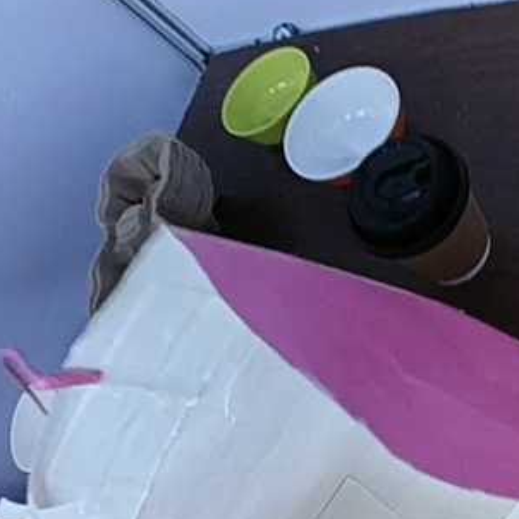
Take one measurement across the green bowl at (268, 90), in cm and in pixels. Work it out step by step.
Physical size ≈ 11.1 cm
Opposite edges: (242, 138), (293, 48)
Size in pixels = √((293 − 242)² + (138 − 48)²) = 103 px
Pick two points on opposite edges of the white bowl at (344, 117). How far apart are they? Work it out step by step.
Physical size ≈ 11.7 cm
Opposite edges: (293, 170), (387, 76)
Size in pixels = √((387 − 293)² + (170 − 76)²) = 133 px
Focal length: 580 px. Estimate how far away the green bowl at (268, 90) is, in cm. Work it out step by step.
Depth = focal length × physical size ÷ size in pixels = 580 × 11.1 ÷ 103 = 62.5 cm
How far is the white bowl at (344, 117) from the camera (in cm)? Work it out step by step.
Depth = focal length × physical size ÷ size in pixels = 580 × 11.7 ÷ 133 = 51.0 cm
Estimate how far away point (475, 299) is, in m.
0.43
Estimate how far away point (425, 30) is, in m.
0.56
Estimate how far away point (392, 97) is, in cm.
47.8
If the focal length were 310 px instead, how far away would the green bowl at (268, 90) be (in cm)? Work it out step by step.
Depth = focal length × physical size ÷ size in pixels = 310 × 11.1 ÷ 103 = 33.4 cm
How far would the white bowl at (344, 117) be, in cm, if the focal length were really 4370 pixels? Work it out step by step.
Depth = focal length × physical size ÷ size in pixels = 4370 × 11.7 ÷ 133 = 384.4 cm
